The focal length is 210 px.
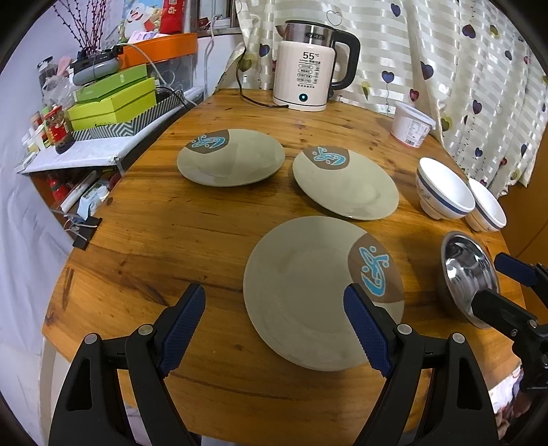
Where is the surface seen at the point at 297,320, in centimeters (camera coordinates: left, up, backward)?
(-2.0, -7.3, -15.8)

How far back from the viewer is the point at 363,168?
11.31 inches

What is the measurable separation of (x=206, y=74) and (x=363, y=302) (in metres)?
0.814

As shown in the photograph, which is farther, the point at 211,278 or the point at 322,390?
the point at 211,278

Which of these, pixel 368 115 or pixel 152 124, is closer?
pixel 152 124

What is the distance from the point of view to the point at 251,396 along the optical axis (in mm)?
122

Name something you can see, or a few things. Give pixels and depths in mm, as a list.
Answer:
- white electric kettle (308, 69): 370 mm
- round wooden table (164, 233): 206 mm

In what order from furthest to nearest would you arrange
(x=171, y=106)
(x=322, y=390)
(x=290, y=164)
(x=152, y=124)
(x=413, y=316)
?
(x=171, y=106) > (x=152, y=124) > (x=290, y=164) > (x=413, y=316) > (x=322, y=390)

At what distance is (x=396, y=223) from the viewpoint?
242 millimetres

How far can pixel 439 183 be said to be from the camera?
0.255 meters

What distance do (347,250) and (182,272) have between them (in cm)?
16.2

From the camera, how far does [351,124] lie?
0.438 meters

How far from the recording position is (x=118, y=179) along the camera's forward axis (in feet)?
1.898

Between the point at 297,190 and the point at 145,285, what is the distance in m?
0.206

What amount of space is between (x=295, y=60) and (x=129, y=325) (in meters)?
0.544

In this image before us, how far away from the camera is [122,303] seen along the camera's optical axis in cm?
15.4

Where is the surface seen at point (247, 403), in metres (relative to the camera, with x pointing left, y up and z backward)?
(0.019, -0.130, -0.118)

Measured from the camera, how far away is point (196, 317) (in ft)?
0.316
